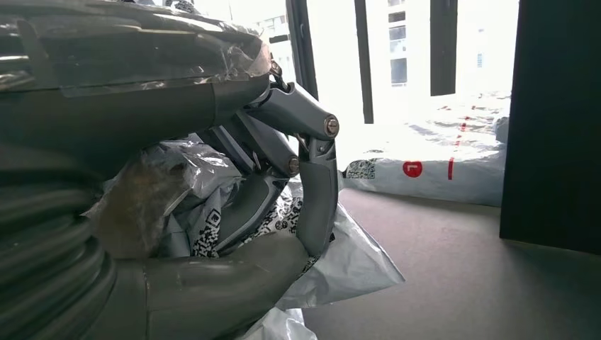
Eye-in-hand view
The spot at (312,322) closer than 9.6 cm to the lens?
no

